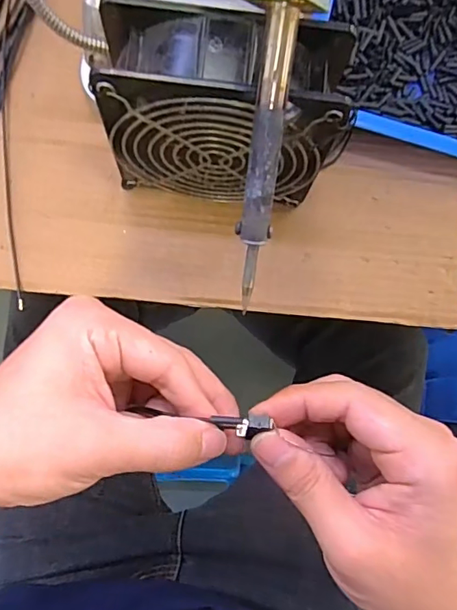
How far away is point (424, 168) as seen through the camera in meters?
0.368

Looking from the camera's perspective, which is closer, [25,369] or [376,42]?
[25,369]

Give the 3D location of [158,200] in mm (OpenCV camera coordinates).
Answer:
(-47, -68, 351)

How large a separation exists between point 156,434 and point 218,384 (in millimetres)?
53

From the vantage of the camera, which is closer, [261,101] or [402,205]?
[261,101]

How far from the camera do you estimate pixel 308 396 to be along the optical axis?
230 millimetres

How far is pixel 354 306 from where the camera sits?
1.130ft

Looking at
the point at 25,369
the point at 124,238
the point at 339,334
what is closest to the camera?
the point at 25,369

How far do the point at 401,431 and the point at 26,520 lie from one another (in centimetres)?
38.2

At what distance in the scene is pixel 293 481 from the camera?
0.746ft

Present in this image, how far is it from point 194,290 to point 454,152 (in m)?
0.198

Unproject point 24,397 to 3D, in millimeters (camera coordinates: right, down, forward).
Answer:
(-82, 38, 206)

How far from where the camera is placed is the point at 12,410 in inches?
8.02

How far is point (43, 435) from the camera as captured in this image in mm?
198

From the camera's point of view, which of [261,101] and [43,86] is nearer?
[261,101]

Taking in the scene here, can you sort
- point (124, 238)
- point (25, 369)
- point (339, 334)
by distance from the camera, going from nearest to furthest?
point (25, 369) → point (124, 238) → point (339, 334)

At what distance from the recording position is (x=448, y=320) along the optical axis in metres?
0.348

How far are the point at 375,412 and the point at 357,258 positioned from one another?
15.4 cm

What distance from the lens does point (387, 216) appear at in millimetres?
358

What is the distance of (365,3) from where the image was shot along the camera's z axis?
1.156ft

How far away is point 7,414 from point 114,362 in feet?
0.157

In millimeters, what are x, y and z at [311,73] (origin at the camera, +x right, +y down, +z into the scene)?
(40, -110, 259)

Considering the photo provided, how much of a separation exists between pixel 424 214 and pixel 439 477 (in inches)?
8.20
